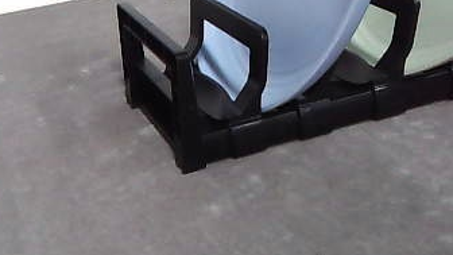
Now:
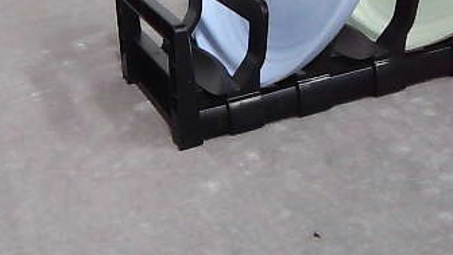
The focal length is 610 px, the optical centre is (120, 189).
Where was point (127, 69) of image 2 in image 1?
[130, 94]
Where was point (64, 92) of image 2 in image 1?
[69, 117]
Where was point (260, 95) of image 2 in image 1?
[261, 119]
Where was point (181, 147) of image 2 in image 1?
[184, 171]
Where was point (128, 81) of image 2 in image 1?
[132, 106]
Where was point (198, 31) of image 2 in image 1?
[201, 57]
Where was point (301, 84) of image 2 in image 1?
[301, 108]
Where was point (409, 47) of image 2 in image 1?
[408, 72]
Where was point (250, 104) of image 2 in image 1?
[251, 128]
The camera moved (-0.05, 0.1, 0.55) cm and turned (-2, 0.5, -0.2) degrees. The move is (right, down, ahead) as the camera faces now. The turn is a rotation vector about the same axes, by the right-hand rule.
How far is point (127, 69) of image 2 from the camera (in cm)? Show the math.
In image 1: (130, 94)
Lens distortion: small
Corrected for the turn = (130, 94) rotated by (2, -0.5, 0.2) degrees = (125, 72)
Disparity in y = 72 - 69 = 3 px, too small to triangulate
Depth ≈ 45.8 cm
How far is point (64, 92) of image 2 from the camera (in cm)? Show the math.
In image 1: (69, 117)
Lens distortion: small
Corrected for the turn = (69, 117) rotated by (2, -0.5, 0.2) degrees = (64, 95)
Disparity in y = 95 - 92 = 3 px, too small to triangulate
Depth ≈ 46.0 cm
